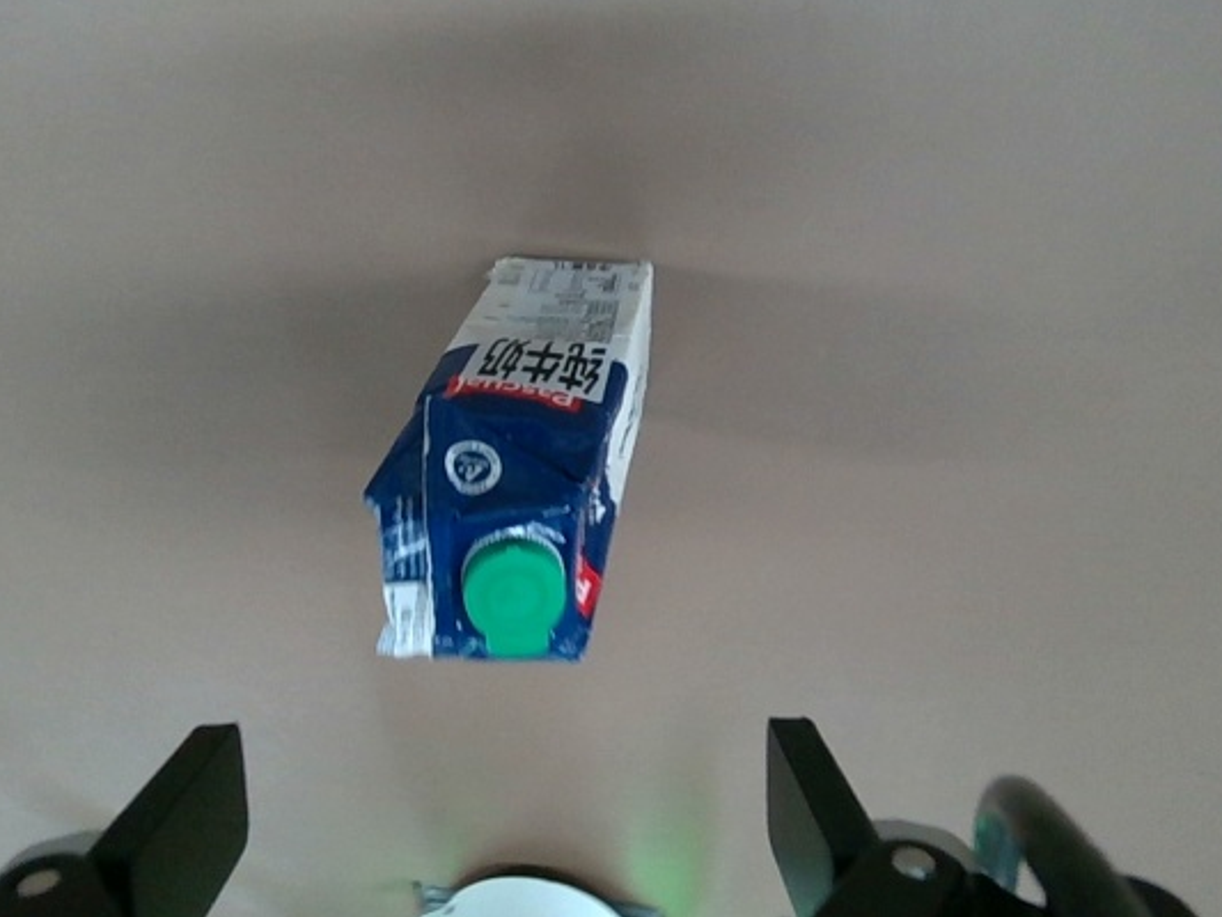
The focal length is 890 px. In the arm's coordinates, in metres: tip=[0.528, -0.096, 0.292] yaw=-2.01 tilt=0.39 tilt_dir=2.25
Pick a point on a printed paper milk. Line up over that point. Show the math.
Printed paper milk: pixel (510, 459)
Spot straight below the gripper: (612, 368)
Offset right in the picture ≈ -0.025 m
Offset up in the picture ≈ -0.008 m
Picture right, in the arm's axes = (cos(yaw), sin(yaw)) = (cos(-2.01), sin(-2.01)) = (-0.425, -0.905)
Picture up, in the arm's axes = (-sin(yaw), cos(yaw)) = (0.905, -0.425)
Move = offset right · picture right + offset up · picture up = -0.025 · (-0.425, -0.905) + (-0.008) · (0.905, -0.425) = (0.003, 0.026) m
Goal = tip + move = (0.528, -0.096) + (0.003, 0.026) = (0.531, -0.070) m
Distance to move = √(0.003² + 0.026²) = 0.026 m
Already lined up (within 0.02 m)? 0.026 ≥ 0.02, so no
